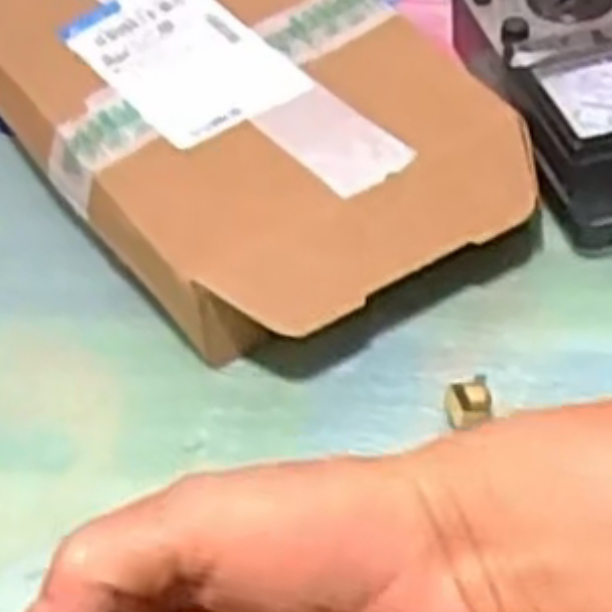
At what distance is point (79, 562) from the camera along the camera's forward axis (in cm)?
33.2

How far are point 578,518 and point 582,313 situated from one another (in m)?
0.279

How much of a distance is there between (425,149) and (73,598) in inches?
13.26

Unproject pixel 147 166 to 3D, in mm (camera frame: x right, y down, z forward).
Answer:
(-72, -64, 628)

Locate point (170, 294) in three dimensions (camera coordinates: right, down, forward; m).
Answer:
(-0.060, -0.005, 0.607)

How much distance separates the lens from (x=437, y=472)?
350 mm

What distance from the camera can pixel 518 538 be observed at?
344 mm

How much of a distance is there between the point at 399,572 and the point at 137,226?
0.295 metres

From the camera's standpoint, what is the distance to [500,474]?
34.8cm

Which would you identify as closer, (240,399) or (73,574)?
(73,574)

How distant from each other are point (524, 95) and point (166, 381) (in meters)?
0.216

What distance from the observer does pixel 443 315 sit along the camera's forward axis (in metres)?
0.621

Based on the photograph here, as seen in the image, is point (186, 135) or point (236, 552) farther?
point (186, 135)

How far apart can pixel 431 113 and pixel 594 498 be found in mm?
316

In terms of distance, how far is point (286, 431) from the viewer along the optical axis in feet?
1.896

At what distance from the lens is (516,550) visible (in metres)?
0.345

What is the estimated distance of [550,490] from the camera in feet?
1.127

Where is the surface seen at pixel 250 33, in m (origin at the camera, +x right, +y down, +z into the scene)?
(-0.028, -0.136, 0.683)

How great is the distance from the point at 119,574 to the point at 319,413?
10.20 inches

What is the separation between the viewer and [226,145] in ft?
2.053
